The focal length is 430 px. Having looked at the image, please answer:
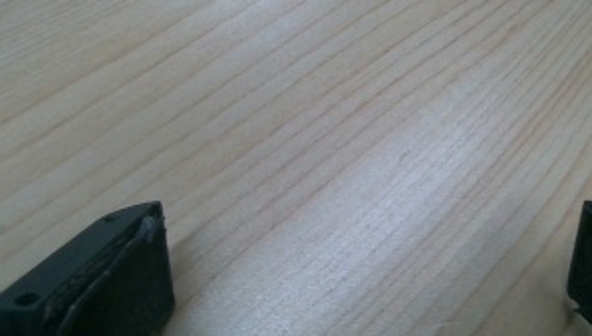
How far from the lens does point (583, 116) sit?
4.67 inches

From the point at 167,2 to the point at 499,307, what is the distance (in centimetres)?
13.5

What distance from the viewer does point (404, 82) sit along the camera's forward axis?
0.127 metres

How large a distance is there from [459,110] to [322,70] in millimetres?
42

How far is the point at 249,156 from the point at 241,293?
0.037 m

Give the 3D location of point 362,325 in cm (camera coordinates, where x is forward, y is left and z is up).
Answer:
(9.3, -1.5, -3.5)

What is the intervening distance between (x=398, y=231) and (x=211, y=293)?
1.84 inches

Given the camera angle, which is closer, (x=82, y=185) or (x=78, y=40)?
(x=82, y=185)

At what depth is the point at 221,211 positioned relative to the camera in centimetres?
10.9

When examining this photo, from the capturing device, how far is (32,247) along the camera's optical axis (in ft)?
0.351

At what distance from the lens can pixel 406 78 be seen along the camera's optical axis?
0.421 feet

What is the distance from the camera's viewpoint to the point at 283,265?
0.101 m

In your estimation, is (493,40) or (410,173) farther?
(493,40)

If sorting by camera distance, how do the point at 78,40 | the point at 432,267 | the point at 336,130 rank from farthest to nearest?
the point at 78,40, the point at 336,130, the point at 432,267

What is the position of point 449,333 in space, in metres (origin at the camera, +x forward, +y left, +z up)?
(0.091, -0.034, -0.037)

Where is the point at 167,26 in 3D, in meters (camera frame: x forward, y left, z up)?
(0.143, 0.040, 0.045)

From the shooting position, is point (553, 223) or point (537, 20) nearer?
point (553, 223)

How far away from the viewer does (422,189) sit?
4.30 inches

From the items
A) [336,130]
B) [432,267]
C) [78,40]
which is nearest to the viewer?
[432,267]

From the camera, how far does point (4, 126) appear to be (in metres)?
0.126

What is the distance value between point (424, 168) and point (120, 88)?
90 millimetres

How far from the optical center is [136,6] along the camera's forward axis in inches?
5.84

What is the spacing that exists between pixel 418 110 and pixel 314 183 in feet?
0.124
